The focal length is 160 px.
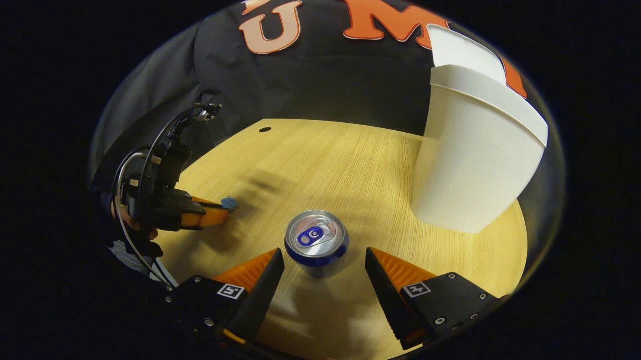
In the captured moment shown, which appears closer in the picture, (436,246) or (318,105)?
(436,246)

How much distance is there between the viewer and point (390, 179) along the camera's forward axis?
1.109 ft

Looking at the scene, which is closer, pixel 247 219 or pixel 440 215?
pixel 440 215

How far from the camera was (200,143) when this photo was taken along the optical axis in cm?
58.5

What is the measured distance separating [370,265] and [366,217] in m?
0.15

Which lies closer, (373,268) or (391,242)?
(373,268)

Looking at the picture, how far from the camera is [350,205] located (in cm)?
29.7

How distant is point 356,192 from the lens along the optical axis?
12.59 inches

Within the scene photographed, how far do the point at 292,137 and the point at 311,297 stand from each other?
50.7 centimetres

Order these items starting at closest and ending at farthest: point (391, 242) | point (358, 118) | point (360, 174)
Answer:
1. point (391, 242)
2. point (360, 174)
3. point (358, 118)

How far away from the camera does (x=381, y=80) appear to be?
0.37m

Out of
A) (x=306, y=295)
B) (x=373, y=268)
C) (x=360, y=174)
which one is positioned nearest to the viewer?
(x=373, y=268)

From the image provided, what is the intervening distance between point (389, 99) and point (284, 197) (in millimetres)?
458

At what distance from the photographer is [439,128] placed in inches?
6.46

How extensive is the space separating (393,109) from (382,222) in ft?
1.38

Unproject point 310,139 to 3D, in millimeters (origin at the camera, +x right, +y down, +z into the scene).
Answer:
(-36, -160, 492)

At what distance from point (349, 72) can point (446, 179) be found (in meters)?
0.45

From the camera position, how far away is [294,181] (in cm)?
35.5

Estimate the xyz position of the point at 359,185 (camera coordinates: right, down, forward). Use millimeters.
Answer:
(81, 3, 334)

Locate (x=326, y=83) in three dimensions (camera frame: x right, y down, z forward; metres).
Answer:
(0.015, -0.384, 0.440)

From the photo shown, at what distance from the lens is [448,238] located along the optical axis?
0.21 metres

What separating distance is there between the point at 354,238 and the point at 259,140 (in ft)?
1.60

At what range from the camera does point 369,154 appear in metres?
0.41
